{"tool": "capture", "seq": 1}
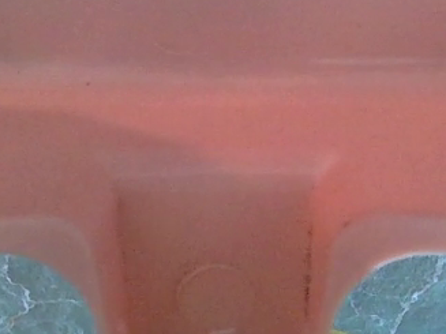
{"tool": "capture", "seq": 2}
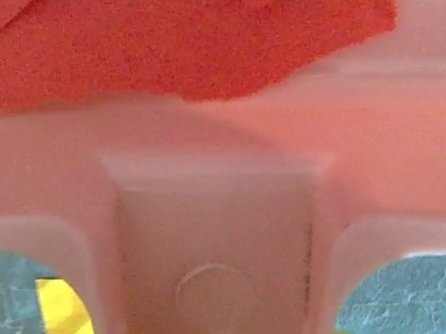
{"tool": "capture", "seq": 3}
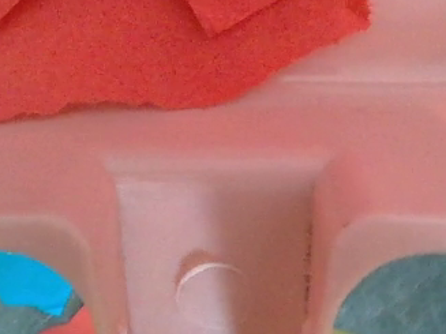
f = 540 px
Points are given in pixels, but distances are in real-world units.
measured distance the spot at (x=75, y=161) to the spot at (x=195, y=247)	0.017 m
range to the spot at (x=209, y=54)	0.069 m
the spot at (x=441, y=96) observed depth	0.073 m
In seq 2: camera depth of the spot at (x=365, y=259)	0.055 m
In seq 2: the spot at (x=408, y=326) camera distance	0.204 m
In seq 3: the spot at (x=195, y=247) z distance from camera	0.062 m
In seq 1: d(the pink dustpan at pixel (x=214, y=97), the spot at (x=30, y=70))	0.026 m
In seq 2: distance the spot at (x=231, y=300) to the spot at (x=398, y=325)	0.158 m
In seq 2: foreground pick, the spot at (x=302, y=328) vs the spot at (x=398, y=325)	the spot at (x=302, y=328)
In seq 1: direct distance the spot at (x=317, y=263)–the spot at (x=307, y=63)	0.030 m
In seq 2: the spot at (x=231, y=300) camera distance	0.066 m
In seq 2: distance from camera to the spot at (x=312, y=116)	0.070 m
